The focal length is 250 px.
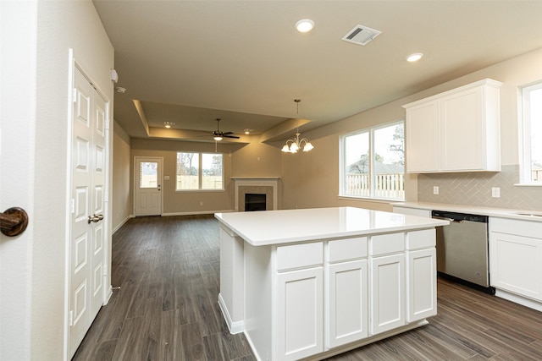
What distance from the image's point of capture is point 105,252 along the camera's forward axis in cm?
243

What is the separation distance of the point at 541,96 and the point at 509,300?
85.7 inches

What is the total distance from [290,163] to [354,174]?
2911 millimetres

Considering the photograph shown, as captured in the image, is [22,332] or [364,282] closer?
[22,332]

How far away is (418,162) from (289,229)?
2790 millimetres

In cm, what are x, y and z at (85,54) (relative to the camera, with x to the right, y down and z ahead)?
(-138, -94, 185)

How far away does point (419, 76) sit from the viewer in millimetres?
3289

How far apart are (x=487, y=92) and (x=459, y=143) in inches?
23.8

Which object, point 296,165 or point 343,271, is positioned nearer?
point 343,271

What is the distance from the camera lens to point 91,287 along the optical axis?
2021 mm

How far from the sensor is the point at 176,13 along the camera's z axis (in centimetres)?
203

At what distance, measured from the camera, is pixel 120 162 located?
6.11 m

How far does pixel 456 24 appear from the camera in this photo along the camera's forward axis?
2195mm

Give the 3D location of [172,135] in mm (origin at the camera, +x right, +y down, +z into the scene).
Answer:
(-3050, -1387, 7637)

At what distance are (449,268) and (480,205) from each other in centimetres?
90

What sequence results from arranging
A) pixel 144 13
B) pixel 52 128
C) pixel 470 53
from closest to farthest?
pixel 52 128 → pixel 144 13 → pixel 470 53

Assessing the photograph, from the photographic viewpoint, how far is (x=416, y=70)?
3.11 meters

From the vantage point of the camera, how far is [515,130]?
9.07 feet

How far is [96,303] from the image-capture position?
2.17 metres

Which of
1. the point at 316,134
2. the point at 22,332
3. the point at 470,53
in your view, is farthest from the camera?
the point at 316,134

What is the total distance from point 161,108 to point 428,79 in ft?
16.4

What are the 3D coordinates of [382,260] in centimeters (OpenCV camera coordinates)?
(81, 58, 179)

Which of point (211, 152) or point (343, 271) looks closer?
point (343, 271)
